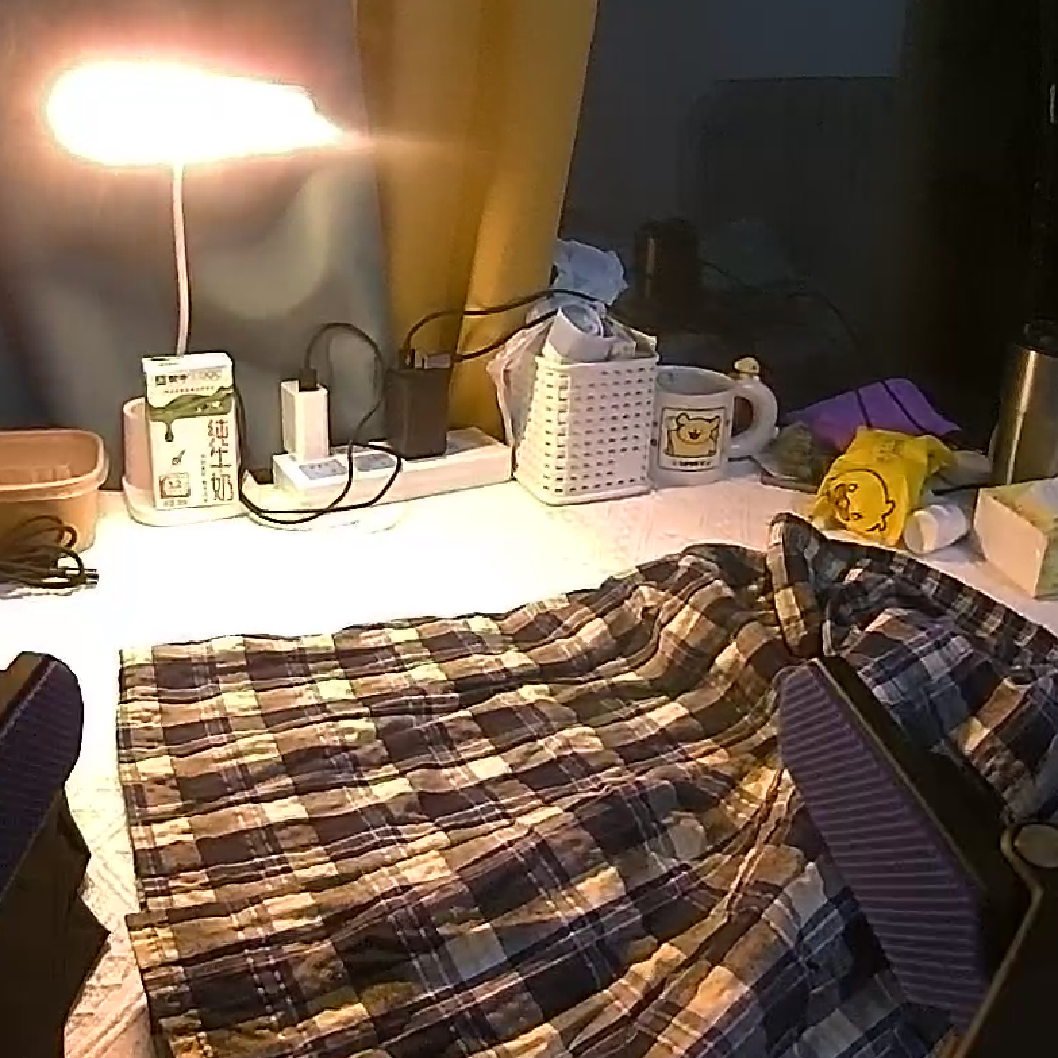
Check this for me: is the white basket at (585, 443) wider than 20 cm? Write 1 for yes and 0 for no.
0
Which 3D move takes the white basket at (585, 443) to the power strip at (473, 462), stated as camera left/right, up/down and forward/back distances? (in centimeters)
left by 8.5 cm / down by 1.6 cm / forward by 3.9 cm
